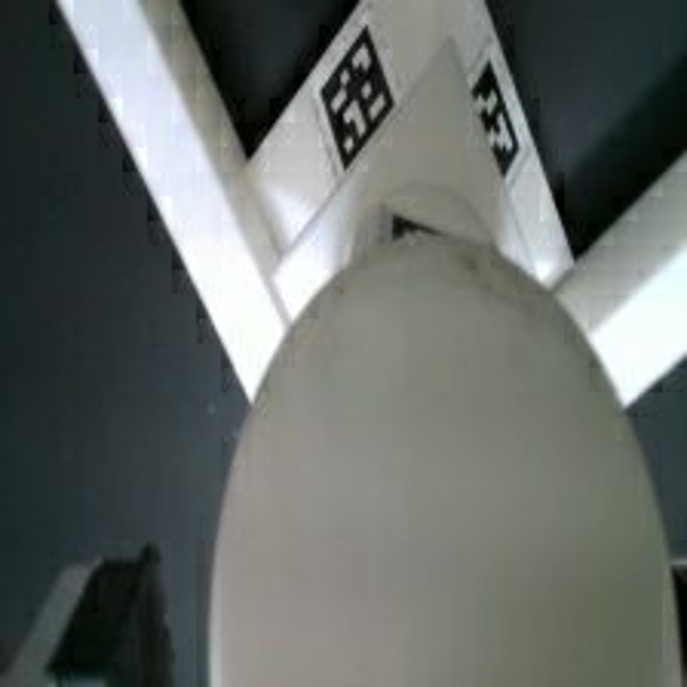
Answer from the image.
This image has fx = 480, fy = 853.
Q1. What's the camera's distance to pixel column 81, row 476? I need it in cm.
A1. 22.1 cm

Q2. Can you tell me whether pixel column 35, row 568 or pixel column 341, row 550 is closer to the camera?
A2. Pixel column 341, row 550

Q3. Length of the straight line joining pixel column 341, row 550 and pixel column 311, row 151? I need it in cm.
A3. 11.4 cm

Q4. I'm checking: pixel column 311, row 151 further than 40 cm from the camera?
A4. No

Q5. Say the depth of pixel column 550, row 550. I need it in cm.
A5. 6.3 cm

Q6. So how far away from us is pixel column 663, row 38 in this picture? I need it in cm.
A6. 16.5 cm

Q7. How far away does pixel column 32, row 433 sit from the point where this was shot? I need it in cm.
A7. 21.7 cm

